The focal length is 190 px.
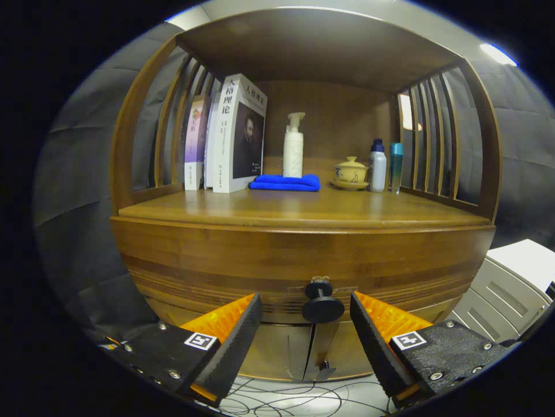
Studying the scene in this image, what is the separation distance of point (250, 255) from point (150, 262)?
137mm

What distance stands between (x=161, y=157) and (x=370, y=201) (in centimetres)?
35.7

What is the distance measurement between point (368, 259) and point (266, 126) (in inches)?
17.82

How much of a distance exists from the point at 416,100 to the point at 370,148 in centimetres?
21.8

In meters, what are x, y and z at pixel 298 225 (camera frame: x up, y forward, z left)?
(-0.017, 0.164, -0.018)

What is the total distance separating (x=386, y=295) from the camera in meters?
0.164

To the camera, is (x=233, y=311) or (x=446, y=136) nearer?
(x=233, y=311)

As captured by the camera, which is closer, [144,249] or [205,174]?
[144,249]

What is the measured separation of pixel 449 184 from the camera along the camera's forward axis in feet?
0.785

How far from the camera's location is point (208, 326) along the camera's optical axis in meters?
0.088

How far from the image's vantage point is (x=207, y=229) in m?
0.168

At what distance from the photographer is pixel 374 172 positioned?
0.356 metres

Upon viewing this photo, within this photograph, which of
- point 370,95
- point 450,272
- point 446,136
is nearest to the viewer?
point 450,272

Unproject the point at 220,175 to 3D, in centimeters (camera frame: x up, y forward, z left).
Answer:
(6.5, 31.1, 9.9)

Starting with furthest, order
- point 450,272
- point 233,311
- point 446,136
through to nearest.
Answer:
point 446,136
point 450,272
point 233,311

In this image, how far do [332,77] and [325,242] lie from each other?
1.671 feet

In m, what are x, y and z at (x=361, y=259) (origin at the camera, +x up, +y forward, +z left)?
(-0.055, 0.158, -0.077)

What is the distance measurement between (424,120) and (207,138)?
46.8cm

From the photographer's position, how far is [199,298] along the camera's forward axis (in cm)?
18.6

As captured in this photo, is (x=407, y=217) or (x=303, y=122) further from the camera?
(x=303, y=122)

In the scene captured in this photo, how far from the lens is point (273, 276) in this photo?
16.9 centimetres

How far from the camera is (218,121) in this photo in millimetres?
286

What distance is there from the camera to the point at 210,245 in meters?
0.170
